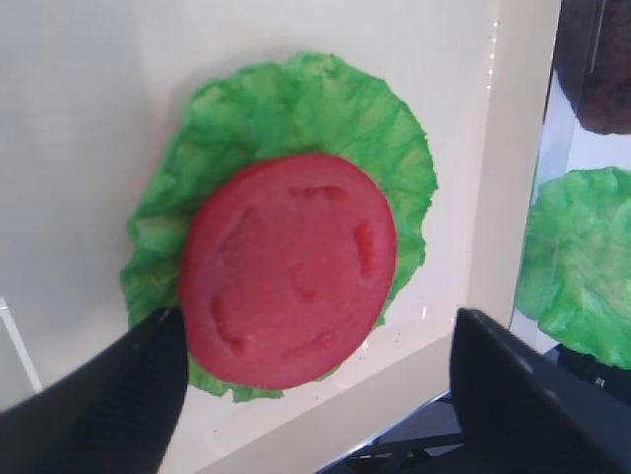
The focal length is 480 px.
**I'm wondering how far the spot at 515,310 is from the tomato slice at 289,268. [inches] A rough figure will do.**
Roughly 7 inches

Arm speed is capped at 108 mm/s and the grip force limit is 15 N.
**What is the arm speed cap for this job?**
108 mm/s.

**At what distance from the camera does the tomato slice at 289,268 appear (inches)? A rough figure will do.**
Roughly 6 inches

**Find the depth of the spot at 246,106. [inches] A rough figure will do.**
Roughly 6 inches

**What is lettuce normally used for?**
It is normally eaten in salads, sandwiches and burgers.

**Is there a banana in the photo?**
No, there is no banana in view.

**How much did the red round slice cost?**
I can't tell its price from a photo.

